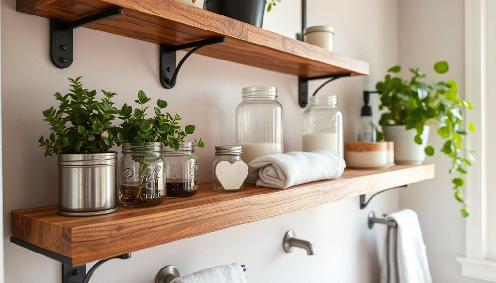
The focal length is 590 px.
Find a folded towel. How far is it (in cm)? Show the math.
Pixel: (296, 168)
Opposite edges: (249, 173), (344, 163)
Size in pixels = √((344 − 249)² + (173 − 163)²) = 96 px
True size ≈ 21.3 cm
Distance = focal length × true size / size in pixels = 590 × 21.3 / 96 = 130.9 cm
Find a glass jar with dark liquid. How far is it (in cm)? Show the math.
Pixel: (142, 175)
Opposite edges: (141, 206), (142, 142)
Size in pixels = √((142 − 141)² + (206 − 142)²) = 64 px
True size ≈ 11.6 cm
Distance = focal length × true size / size in pixels = 590 × 11.6 / 64 = 106.9 cm
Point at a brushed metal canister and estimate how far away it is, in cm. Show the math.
Pixel: (87, 184)
Opposite edges: (77, 215), (98, 153)
Size in pixels = √((98 − 77)² + (215 − 153)²) = 65 px
True size ≈ 11.0 cm
Distance = focal length × true size / size in pixels = 590 × 11.0 / 65 = 99.8 cm
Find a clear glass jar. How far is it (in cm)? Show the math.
Pixel: (259, 124)
Opposite edges: (254, 182), (260, 86)
Size in pixels = √((260 − 254)² + (182 − 86)²) = 96 px
True size ≈ 23.4 cm
Distance = focal length × true size / size in pixels = 590 × 23.4 / 96 = 143.8 cm
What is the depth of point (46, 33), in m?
1.109
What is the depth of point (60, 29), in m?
1.118
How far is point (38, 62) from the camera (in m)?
1.099
